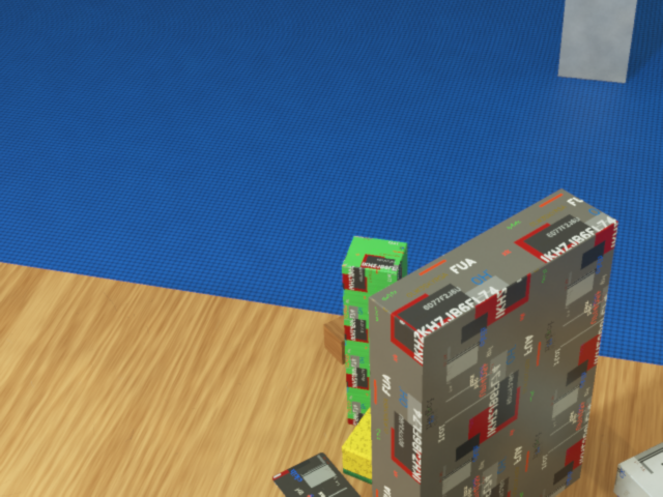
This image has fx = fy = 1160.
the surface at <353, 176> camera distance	8 ft
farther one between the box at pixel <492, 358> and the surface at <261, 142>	the surface at <261, 142>
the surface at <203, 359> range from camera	4 ft
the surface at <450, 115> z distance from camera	9 ft
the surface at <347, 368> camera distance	3 ft
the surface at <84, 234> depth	8 ft
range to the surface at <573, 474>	3 ft
